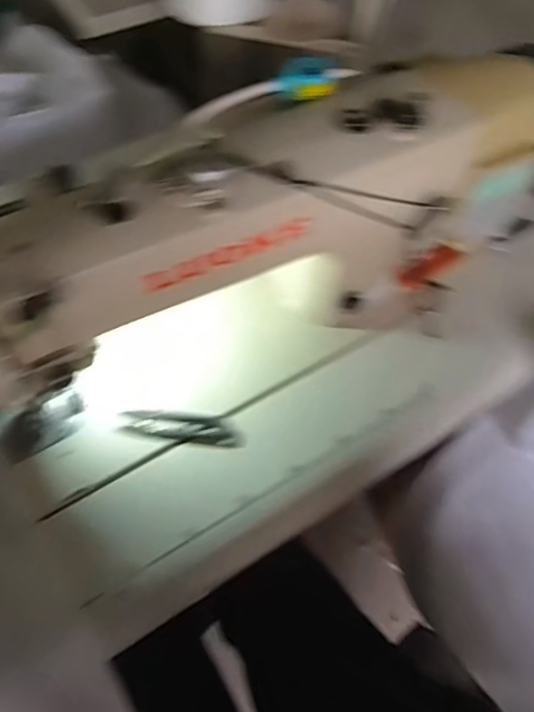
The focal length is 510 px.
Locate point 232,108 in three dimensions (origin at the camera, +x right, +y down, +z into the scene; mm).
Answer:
(-30, -217, 407)

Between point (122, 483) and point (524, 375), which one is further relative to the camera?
point (524, 375)

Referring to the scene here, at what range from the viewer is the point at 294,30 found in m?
0.740

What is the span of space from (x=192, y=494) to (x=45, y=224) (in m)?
0.270

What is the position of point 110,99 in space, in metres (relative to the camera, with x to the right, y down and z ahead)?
(-0.286, -0.470, 0.839)

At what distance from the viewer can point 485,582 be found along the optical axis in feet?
2.201

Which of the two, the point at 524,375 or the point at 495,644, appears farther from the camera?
the point at 495,644

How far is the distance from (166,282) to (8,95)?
2.428ft

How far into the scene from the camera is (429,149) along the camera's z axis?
1.274 ft

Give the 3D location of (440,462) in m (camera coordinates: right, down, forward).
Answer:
(0.217, 0.120, 0.714)

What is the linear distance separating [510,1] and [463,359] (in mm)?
632

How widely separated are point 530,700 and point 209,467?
43.4 cm

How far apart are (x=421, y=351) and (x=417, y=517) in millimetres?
286

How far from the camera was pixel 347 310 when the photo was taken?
0.526 m

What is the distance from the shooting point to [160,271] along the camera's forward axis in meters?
0.341

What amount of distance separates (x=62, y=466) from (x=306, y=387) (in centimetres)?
23.3

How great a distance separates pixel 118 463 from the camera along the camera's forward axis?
0.479 metres

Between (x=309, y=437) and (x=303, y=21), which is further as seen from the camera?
(x=303, y=21)

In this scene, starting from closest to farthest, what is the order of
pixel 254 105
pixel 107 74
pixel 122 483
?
1. pixel 254 105
2. pixel 122 483
3. pixel 107 74

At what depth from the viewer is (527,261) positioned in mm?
581

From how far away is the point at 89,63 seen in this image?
2.704 ft

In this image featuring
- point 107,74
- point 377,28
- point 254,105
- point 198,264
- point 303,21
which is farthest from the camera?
point 107,74

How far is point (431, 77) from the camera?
0.429 meters
